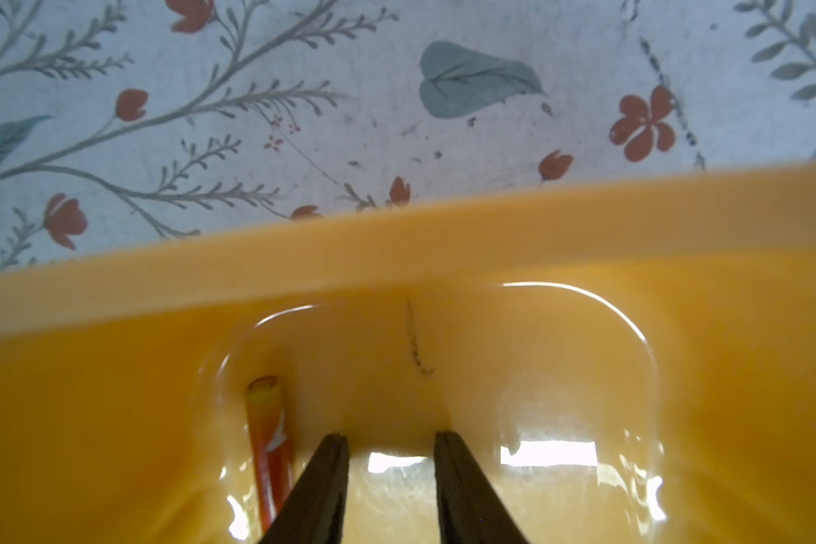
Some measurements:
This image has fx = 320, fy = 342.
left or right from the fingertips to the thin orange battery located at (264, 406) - Left
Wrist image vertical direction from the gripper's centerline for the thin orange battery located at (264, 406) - Up
